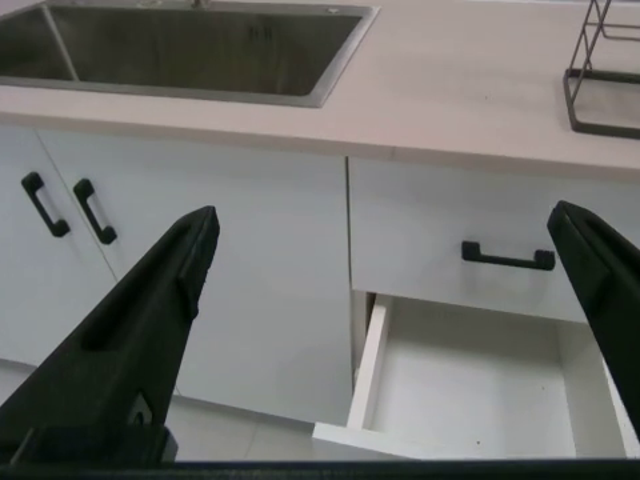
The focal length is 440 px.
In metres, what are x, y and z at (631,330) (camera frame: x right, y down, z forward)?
(0.067, 0.019, 0.089)

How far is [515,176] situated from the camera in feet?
1.40

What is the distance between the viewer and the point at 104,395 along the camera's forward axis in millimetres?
72

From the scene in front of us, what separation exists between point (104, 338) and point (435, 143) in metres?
0.39

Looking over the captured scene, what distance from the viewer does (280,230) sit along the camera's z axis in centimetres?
55.5

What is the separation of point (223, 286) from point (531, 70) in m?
0.52

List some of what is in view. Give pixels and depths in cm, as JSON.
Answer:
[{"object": "open drawer", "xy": [479, 387], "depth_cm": 65.6}]

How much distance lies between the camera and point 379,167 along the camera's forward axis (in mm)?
459

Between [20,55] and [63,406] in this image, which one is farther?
[20,55]

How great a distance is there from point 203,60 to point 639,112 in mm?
763

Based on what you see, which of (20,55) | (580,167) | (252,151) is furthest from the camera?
(20,55)

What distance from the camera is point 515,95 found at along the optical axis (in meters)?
0.51

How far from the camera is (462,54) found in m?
0.62

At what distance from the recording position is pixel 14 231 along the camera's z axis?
0.70 metres

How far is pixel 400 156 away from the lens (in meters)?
0.42

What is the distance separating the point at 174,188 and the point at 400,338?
1.392ft

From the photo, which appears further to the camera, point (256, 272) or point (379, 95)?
point (256, 272)

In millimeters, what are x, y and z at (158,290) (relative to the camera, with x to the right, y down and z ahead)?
(-35, 11, 98)
